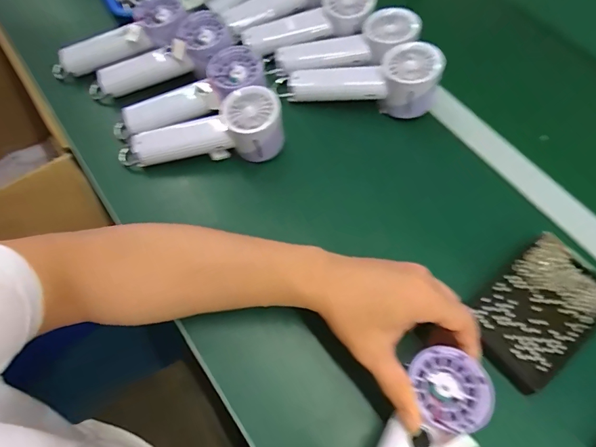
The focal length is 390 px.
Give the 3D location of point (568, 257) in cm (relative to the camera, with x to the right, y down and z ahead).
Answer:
(27.0, 3.4, 42.2)

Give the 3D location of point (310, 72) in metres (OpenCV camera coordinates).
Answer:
(0.014, -0.189, 0.492)

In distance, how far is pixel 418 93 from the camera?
45.3cm

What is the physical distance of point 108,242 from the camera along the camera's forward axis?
1.130ft

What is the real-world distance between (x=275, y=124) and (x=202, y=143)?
8.7 cm

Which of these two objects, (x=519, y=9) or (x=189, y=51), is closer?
(x=189, y=51)

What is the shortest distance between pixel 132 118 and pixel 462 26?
883mm

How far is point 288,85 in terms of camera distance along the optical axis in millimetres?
483

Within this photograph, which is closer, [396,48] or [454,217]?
[396,48]

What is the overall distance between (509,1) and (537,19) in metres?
0.087

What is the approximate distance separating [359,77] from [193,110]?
0.672 ft

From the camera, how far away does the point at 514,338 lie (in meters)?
0.390

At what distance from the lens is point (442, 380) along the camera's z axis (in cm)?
33.4

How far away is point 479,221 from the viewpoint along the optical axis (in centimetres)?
49.8

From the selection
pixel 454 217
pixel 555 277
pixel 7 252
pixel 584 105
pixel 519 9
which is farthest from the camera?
pixel 584 105

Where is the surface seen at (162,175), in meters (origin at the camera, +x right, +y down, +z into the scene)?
(-0.167, -0.060, 0.463)

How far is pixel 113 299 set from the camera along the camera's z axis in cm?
33.7

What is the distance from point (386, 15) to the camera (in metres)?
0.487

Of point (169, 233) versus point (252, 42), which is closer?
point (169, 233)

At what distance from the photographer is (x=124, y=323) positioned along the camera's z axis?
35.3 cm

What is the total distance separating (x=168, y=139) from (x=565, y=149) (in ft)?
3.715

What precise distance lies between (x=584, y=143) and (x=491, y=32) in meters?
0.398

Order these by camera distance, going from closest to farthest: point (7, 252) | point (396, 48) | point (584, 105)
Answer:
point (7, 252)
point (396, 48)
point (584, 105)
